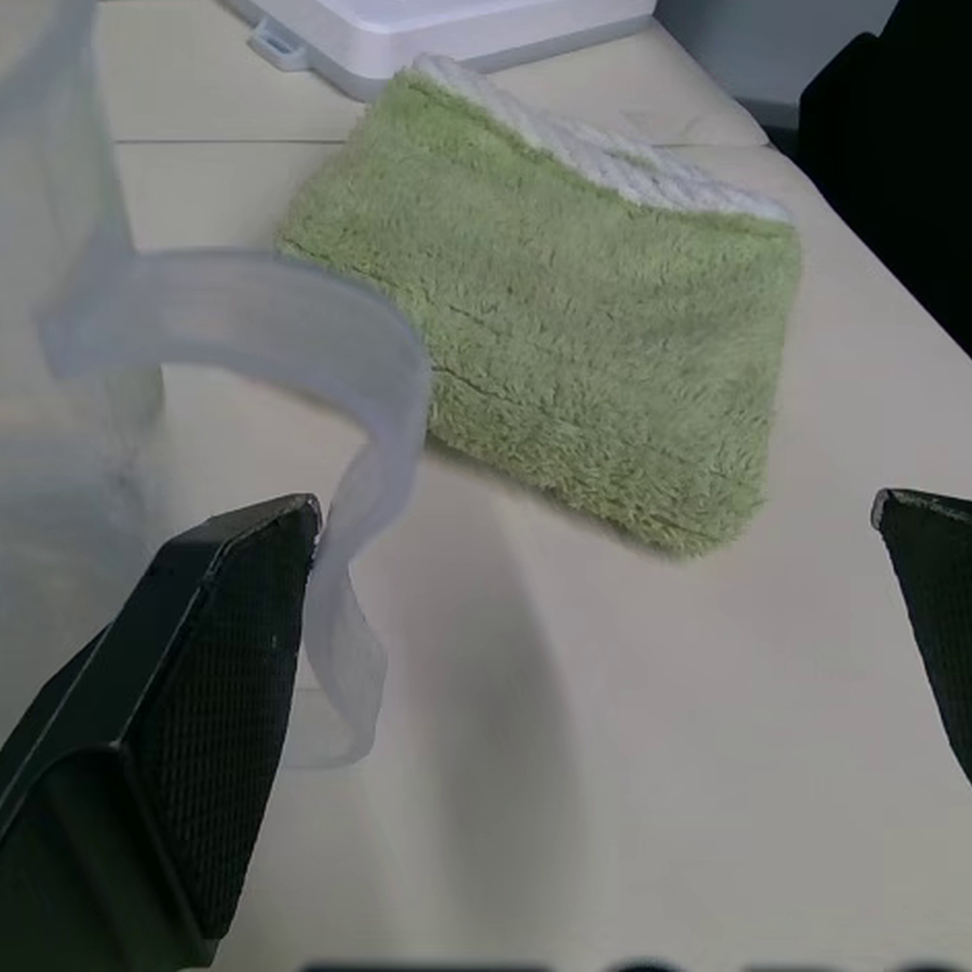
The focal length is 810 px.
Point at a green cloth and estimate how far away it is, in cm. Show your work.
Location: (603, 331)
Edge pixels: (291, 210), (771, 405)
Size in pixels = √((771 - 291)² + (405 - 210)²) = 518 px
Actual size ≈ 13.0 cm
Distance = focal length × actual size / size in pixels = 810 × 13.0 / 518 = 20.3 cm
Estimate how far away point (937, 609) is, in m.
0.088
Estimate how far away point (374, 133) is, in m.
0.216
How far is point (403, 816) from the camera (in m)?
0.134
